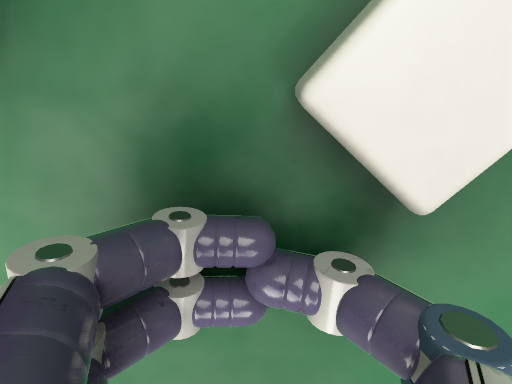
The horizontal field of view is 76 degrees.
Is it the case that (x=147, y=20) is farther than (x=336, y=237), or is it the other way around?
(x=336, y=237)

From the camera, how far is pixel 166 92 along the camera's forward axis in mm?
97

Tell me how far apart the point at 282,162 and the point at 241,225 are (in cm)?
2.4

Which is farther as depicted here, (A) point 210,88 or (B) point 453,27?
(A) point 210,88

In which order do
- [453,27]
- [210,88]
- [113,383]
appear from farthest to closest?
[113,383] → [210,88] → [453,27]

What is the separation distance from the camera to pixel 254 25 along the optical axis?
8.9 cm

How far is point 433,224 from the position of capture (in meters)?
0.111

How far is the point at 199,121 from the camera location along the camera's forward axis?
10.0cm

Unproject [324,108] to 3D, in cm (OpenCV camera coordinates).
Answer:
(1.6, -2.0, 7.8)

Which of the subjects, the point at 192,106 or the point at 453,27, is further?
the point at 192,106

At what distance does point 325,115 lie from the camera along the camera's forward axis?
0.259 feet

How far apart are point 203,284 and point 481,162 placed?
8.5 cm

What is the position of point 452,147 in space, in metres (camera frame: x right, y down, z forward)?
(0.048, -0.011, 0.081)

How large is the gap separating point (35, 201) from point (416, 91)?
0.121 metres

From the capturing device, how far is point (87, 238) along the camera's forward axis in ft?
0.262

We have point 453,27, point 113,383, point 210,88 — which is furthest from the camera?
point 113,383

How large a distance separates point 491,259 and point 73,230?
14.8cm

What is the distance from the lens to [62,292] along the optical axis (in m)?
0.061

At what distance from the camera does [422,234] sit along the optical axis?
113mm

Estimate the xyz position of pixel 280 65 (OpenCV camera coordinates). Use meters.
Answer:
(0.007, -0.036, 0.093)

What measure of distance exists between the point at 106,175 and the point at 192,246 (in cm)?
3.9

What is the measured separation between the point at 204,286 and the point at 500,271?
10.5cm

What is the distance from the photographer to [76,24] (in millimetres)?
90
